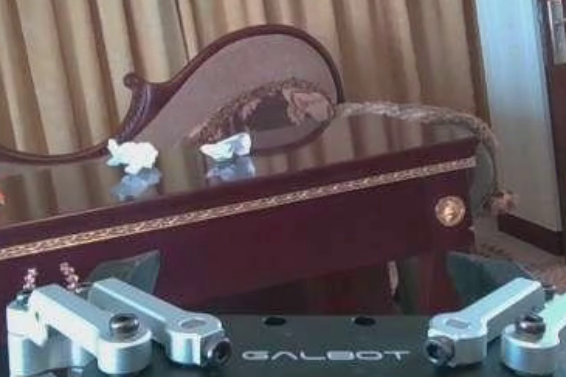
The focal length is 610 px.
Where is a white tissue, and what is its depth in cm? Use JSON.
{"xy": [231, 146], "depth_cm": 94.2}
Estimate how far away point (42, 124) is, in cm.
276.8
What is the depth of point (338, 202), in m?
0.821
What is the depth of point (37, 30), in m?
2.712
